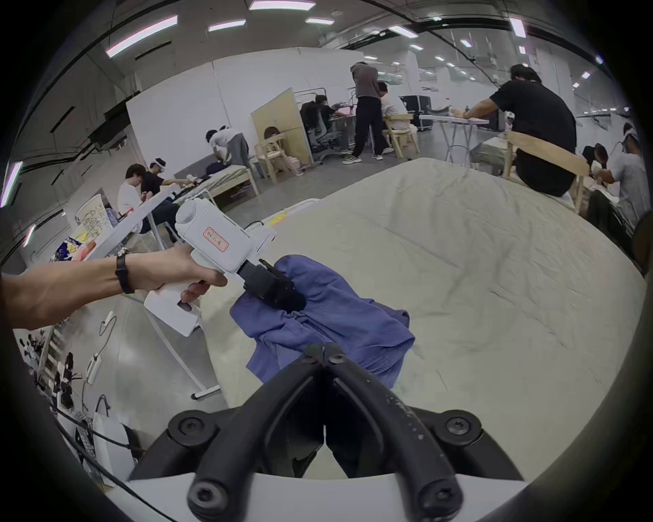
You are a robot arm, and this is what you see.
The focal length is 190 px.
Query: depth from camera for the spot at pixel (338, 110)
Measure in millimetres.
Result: About 3045 millimetres.
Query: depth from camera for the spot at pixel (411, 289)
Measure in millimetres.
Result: About 311 millimetres.
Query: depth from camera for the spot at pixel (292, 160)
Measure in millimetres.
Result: About 2838 millimetres.
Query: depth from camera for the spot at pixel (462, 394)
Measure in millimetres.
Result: About 168 millimetres.
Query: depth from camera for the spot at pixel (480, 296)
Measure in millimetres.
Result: About 258 millimetres.
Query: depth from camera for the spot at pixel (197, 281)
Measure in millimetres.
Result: About 224 millimetres.
